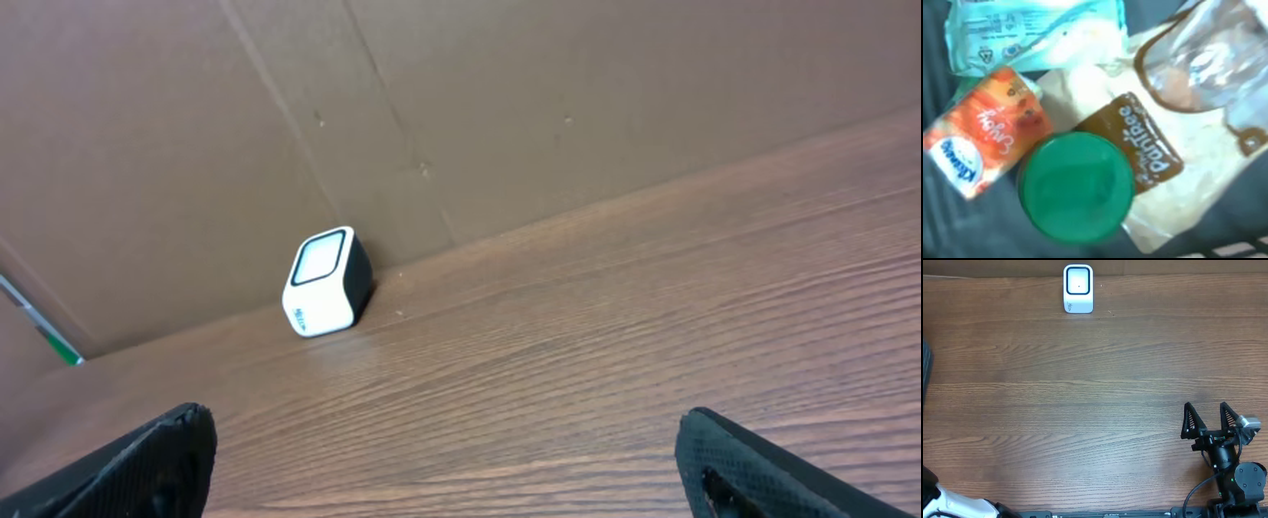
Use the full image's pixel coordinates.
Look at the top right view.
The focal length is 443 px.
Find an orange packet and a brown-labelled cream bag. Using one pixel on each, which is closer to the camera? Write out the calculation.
Orange packet: pixel (984, 133), depth ≈ 28.5 cm
Brown-labelled cream bag: pixel (1149, 146), depth ≈ 32.6 cm
Depths: 28.5 < 32.6
Answer: orange packet
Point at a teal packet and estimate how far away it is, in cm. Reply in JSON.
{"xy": [1032, 18], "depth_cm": 29.9}
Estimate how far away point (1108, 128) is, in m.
0.325
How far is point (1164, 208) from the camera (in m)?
0.333
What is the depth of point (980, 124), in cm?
28.5
